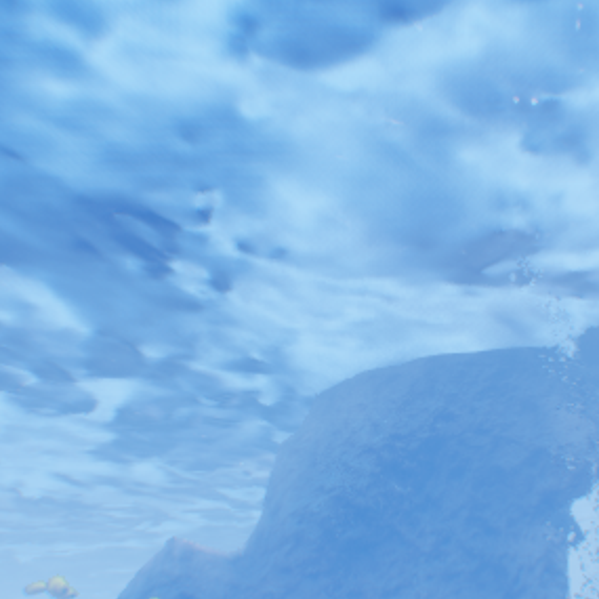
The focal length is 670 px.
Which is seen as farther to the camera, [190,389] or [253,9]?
[190,389]

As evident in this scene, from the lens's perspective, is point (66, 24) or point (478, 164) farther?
point (478, 164)

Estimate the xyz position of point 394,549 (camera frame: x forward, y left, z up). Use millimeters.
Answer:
(17066, -2555, -6728)

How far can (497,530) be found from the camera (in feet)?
56.0

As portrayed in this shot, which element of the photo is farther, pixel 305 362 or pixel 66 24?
pixel 305 362

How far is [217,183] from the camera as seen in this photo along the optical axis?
12.7 metres

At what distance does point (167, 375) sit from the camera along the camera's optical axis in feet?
63.3

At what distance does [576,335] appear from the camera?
60.3 feet

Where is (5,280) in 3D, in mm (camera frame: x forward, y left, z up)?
(15099, 5809, 217)

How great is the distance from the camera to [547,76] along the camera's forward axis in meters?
10.7

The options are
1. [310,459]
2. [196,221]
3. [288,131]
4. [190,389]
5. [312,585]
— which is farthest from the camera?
[190,389]

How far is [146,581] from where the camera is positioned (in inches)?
681

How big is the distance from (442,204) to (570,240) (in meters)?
3.41

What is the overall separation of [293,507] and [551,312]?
8.66 metres

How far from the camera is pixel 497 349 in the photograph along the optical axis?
738 inches

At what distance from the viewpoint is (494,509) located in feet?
57.4

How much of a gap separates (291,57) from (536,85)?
3.89 m

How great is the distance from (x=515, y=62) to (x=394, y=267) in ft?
18.5

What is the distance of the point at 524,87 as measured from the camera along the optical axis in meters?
10.9

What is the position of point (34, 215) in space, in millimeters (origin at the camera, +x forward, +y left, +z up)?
(13366, 4576, 1354)

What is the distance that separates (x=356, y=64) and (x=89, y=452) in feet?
59.7

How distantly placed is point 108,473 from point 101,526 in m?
8.50

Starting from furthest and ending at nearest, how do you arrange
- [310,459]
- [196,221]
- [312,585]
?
[310,459]
[312,585]
[196,221]
